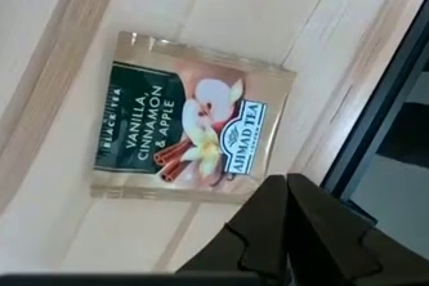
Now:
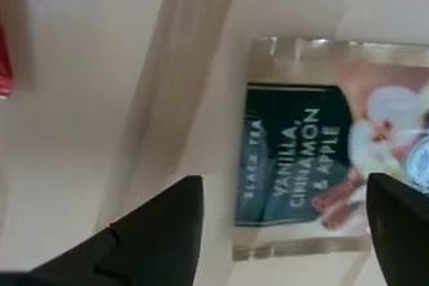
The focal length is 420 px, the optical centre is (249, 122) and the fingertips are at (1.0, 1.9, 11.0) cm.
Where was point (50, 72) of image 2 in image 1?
out of view
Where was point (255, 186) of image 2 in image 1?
[112, 138]
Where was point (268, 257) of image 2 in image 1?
[118, 197]
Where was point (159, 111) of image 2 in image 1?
[47, 72]
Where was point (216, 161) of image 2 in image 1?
[85, 115]
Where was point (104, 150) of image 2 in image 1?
[1, 95]
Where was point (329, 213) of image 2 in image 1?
[166, 167]
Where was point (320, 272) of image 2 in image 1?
[159, 216]
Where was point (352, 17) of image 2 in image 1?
[189, 29]
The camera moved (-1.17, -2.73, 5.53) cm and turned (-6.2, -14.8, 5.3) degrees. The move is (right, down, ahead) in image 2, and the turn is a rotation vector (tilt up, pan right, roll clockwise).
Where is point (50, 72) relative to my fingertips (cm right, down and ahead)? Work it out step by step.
Match in image 1: out of view, so can't triangulate
Estimated depth ≈ 9.6 cm
Right of the camera = (x - centre x) × depth / focal length = (50 - 249) × 9.6 / 420 = -4.5 cm
Down from the camera = (y - centre y) × depth / focal length = (72 - 122) × 9.6 / 420 = -1.1 cm
From the fingertips = (right, down, depth) - fingertips = (-4.5, -1.1, 9.6) - (1.0, 1.9, 11.0) = (-5.5, -3.0, -1.4) cm
Between the fingers? no
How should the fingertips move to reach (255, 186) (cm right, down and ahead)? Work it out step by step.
Match in image 1: (112, 138)
Lens distortion: small
With the camera's turn undone = (112, 138) rotated by (6.2, 14.8, -5.3) degrees = (225, 100)
Parallax in y = 100 - 186 = -86 px
Pixels from centre = 100 - 122 = -22 px
Depth = (focal length × move down - pixels from centre × move ahead) / parallax = (420 × (-2.73) - (-22) × 5.53) / (-86) = (-1146.6 - (-121.66)) / (-86) = -1024.94 / (-86) = 11.9 cm
Right of the camera = (x - centre x) × depth / focal length = (255 - 249) × 11.9 / 420 = 0.2 cm
Down from the camera = (y - centre y) × depth / focal length = (186 - 122) × 11.9 / 420 = 1.8 cm
From the fingertips = (right, down, depth) - fingertips = (0.2, 1.8, 11.9) - (1.0, 1.9, 11.0) = (-0.8, -0.1, 0.9) cm
Between the fingers? maybe
